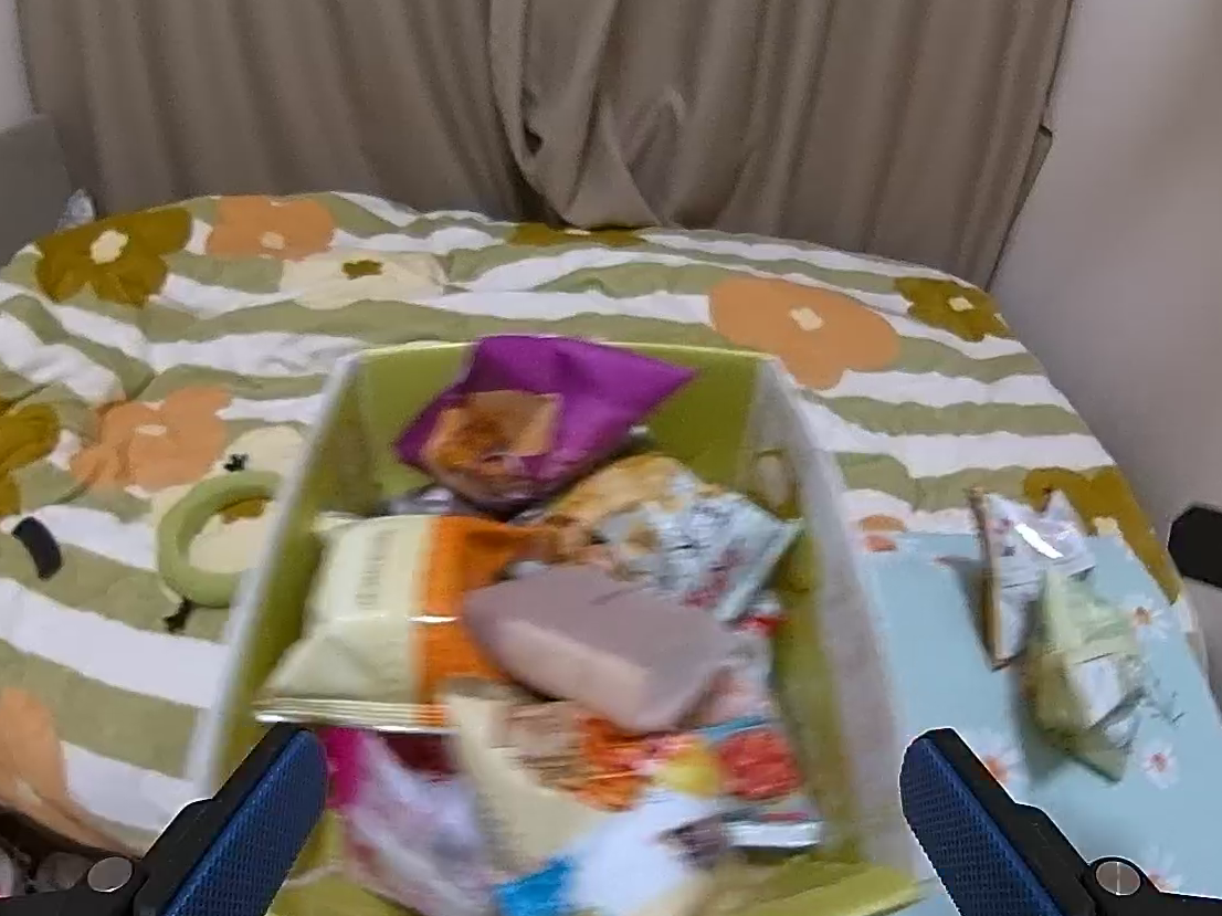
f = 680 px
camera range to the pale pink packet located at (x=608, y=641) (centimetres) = 25.3
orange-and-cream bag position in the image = (x=387, y=624)
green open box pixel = (x=823, y=569)
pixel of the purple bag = (x=536, y=409)
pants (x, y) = pants not found
